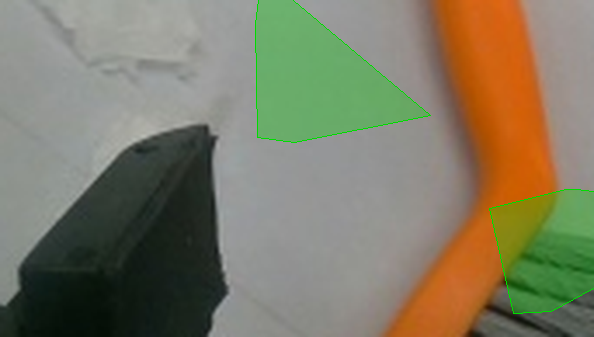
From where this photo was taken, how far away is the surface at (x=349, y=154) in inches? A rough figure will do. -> 8 inches
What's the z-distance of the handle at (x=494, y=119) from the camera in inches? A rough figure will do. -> 8 inches
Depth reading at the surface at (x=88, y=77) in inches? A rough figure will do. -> 9 inches
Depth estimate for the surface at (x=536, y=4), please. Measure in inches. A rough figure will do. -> 9 inches
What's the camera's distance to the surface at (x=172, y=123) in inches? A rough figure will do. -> 8 inches
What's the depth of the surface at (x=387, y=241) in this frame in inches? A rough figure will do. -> 8 inches
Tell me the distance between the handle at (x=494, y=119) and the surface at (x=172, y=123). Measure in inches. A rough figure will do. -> 3 inches
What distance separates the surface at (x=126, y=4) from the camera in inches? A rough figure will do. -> 9 inches
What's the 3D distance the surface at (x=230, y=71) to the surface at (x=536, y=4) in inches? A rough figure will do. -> 4 inches
